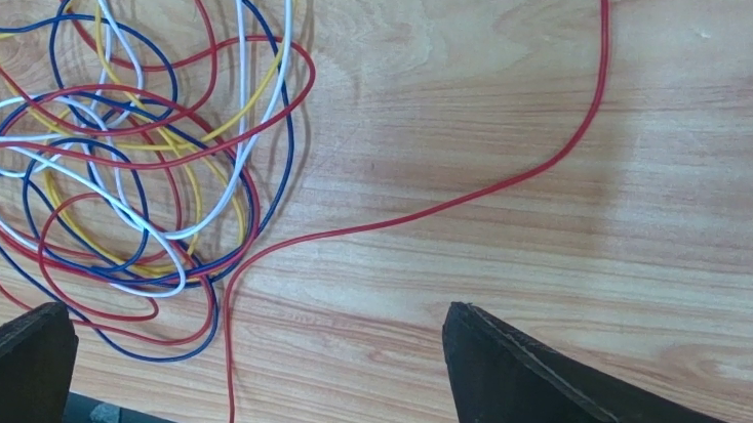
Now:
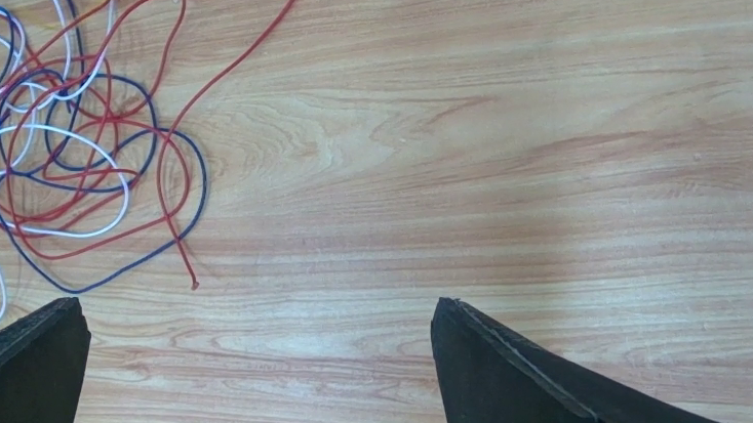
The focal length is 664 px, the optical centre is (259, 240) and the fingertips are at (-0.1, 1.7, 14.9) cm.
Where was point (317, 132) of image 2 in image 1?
[413, 9]
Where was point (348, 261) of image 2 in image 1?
[433, 202]
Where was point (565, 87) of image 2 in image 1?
out of view
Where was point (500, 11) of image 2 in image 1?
out of view
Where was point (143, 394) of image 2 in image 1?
[143, 326]
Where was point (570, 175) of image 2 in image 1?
out of view
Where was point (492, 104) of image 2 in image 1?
out of view
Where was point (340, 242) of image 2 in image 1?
[425, 173]
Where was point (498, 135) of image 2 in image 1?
[700, 48]
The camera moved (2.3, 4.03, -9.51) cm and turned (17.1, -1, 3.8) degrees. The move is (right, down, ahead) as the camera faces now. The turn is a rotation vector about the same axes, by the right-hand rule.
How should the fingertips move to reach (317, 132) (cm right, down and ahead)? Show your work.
Match in image 1: (413, 9)
Lens distortion: small
Without the rotation = (413, 9) rotated by (-17.1, 1, -3.8) degrees = (408, 206)
Shift in x = 408 - 317 = 91 px
Pixels from centre = 408 - 259 = 149 px
Depth = (focal length · move right - pixels from centre · move ahead) / shift = (664 · 2.3 - 149 · (-9.51)) / 91 = (1527.2 - (-1416.99)) / 91 = 2944.19 / 91 = 32.4 cm
Right of the camera = (x - centre x) · depth / focal length = (317 - 259) · 32.4 / 664 = 2.8 cm
Down from the camera = (y - centre y) · depth / focal length = (132 - 240) · 32.4 / 664 = -5.3 cm
Offset = (right, down, depth) - fingertips = (2.8, -5.3, 32.4) - (-0.1, 1.7, 14.9) = (2.9, -7.0, 17.5) cm
Between the fingers? no
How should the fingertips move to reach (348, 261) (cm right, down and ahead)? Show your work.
Match in image 1: (433, 202)
Lens distortion: small
Without the rotation = (433, 202) rotated by (-17.1, 1, -3.8) degrees = (454, 391)
Shift in y = 391 - 261 = 130 px
Pixels from centre = 391 - 240 = 151 px
Depth = (focal length · move down - pixels from centre · move ahead) / shift = (664 · 4.03 - 151 · (-9.51)) / 130 = (2675.92 - (-1436.01)) / 130 = 4111.93 / 130 = 31.6 cm
Right of the camera = (x - centre x) · depth / focal length = (348 - 259) · 31.6 / 664 = 4.2 cm
Down from the camera = (y - centre y) · depth / focal length = (261 - 240) · 31.6 / 664 = 1.0 cm
Offset = (right, down, depth) - fingertips = (4.2, 1.0, 31.6) - (-0.1, 1.7, 14.9) = (4.3, -0.7, 16.7) cm
Between the fingers? no
